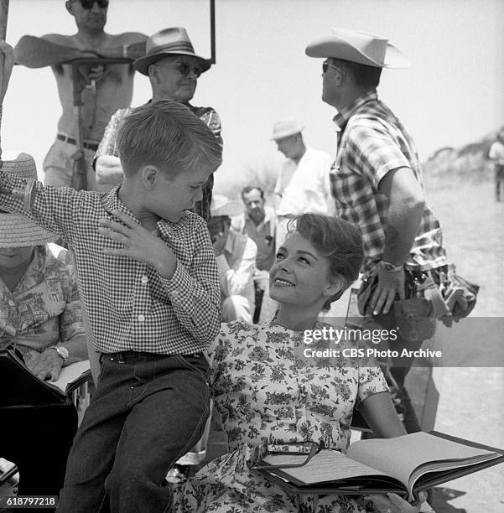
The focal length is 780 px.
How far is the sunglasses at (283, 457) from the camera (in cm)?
195.4
